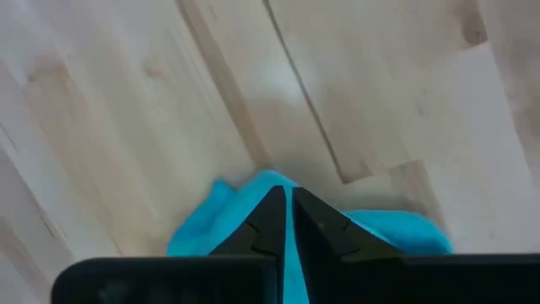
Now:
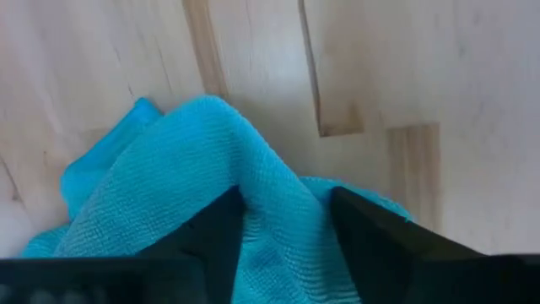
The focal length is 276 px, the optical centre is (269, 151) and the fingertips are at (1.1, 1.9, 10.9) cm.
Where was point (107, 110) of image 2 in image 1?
[189, 195]
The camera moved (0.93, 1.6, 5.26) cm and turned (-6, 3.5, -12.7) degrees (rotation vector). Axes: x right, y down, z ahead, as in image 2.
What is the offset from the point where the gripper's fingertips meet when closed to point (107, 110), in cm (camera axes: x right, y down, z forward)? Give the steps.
Same point in image 1: (189, 195)
Lens distortion: small
With the camera's turn undone = (189, 195) rotated by (6, -3.5, 12.7) degrees = (167, 146)
Disparity in x = 167 - 107 = 60 px
Pixels from centre = 167 - 269 = -102 px
Depth = (focal length × move right - pixels from centre × move ahead) / disparity = (276 × 0.93 - (-102) × 5.26) / 60 = (256.68 - (-536.52)) / 60 = 793.2 / 60 = 13.2 cm
Right of the camera = (x - centre x) × depth / focal length = (107 - 269) × 13.2 / 276 = -7.7 cm
Down from the camera = (y - centre y) × depth / focal length = (110 - 151) × 13.2 / 276 = -2.0 cm
From the fingertips = (right, down, depth) - fingertips = (-7.7, -2.0, 13.2) - (1.1, 1.9, 10.9) = (-8.8, -3.9, 2.3) cm
Between the fingers? no
